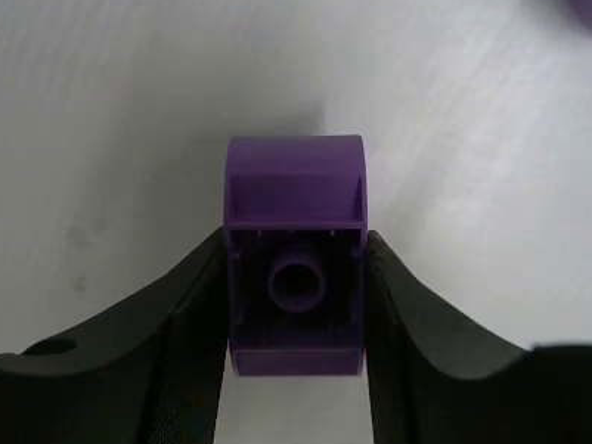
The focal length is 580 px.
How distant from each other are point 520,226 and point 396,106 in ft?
0.175

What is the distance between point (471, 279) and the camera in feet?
0.583

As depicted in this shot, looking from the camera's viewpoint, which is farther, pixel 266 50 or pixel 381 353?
pixel 266 50

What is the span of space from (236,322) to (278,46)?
0.075 meters

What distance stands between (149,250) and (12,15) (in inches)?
2.94

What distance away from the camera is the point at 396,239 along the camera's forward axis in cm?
17.4

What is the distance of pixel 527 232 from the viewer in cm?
17.3

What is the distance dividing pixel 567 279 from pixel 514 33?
3.07 inches

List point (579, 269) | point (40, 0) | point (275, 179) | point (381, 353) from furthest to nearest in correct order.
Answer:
point (579, 269)
point (40, 0)
point (275, 179)
point (381, 353)

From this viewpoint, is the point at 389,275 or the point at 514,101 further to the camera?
the point at 514,101

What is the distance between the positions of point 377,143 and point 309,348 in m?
0.064

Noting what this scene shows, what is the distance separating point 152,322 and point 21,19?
0.109 meters

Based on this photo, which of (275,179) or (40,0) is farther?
(40,0)

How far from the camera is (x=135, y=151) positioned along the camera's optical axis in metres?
0.166

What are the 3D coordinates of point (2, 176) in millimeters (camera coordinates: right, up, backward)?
(-84, 13, -168)

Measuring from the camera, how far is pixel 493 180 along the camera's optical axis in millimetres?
168

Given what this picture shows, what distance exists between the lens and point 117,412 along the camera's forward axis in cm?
6.5

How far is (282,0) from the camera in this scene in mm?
153

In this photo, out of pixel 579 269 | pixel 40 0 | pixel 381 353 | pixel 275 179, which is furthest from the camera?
pixel 579 269

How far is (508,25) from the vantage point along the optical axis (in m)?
0.155

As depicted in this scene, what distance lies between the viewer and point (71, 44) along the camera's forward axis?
157 millimetres

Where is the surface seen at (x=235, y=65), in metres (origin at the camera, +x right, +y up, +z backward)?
(-0.017, 0.043, -0.159)

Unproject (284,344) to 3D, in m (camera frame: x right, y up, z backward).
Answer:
(-0.003, -0.027, -0.132)
